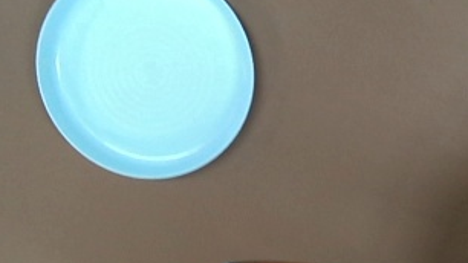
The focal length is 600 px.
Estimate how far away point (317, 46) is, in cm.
53.1
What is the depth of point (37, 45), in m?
0.498
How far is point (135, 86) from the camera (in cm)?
52.8
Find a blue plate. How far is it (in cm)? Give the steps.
Pixel: (143, 51)
Edge pixels: (37, 69), (253, 69)
Size in pixels = 253 − 37 = 216 px
Real size ≈ 18.5 cm
Depth = focal length × real size / size in pixels = 600 × 18.5 / 216 = 51.4 cm
